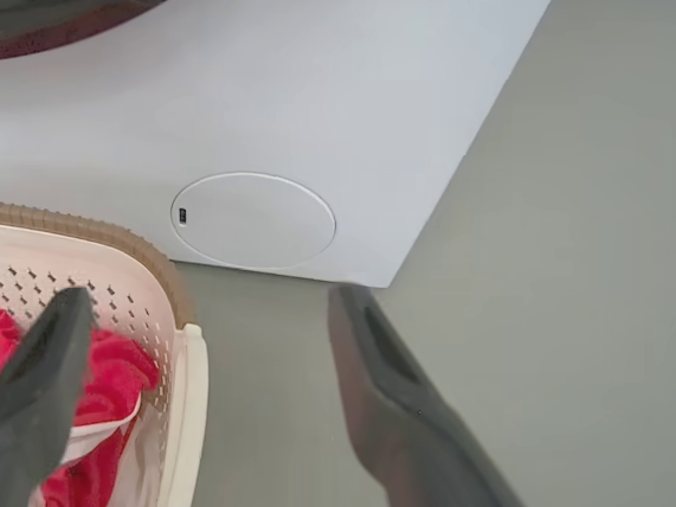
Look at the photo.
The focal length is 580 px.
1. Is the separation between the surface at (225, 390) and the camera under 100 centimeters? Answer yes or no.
Yes
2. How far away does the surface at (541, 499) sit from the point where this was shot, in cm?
Approximately 42.6 centimeters
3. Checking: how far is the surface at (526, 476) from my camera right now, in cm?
Approximately 43.3 centimeters
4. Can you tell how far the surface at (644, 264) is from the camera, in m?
Approximately 0.575 meters
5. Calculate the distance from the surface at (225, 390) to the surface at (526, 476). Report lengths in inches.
Approximately 8.3 inches
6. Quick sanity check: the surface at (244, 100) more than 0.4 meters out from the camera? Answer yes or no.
No
